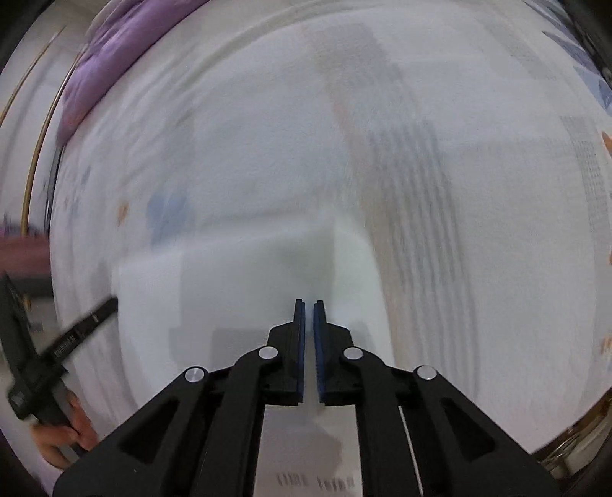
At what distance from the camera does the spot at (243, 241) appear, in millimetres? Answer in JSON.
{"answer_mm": 123}

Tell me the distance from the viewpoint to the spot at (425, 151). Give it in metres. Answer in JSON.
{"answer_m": 0.094}

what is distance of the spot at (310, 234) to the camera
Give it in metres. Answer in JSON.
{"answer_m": 0.112}

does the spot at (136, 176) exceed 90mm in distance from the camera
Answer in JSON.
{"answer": true}

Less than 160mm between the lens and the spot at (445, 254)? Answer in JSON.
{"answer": true}

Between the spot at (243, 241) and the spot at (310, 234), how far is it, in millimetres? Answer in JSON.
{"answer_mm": 37}

